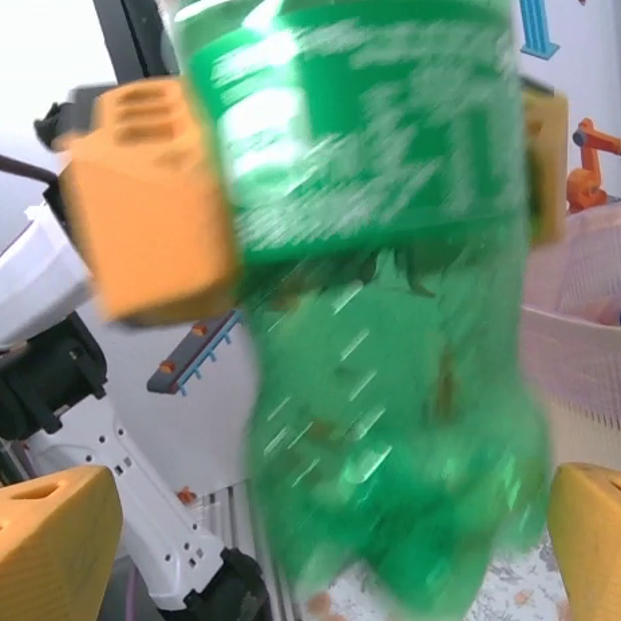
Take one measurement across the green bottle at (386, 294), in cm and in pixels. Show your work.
Actual size ≈ 4.2 cm
Edge pixels: (244, 306), (521, 283)
Size in the image = √((521 − 244)² + (306 − 283)²) = 278 px
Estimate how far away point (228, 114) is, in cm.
7.3
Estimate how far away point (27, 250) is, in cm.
31.9
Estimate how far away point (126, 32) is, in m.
0.223
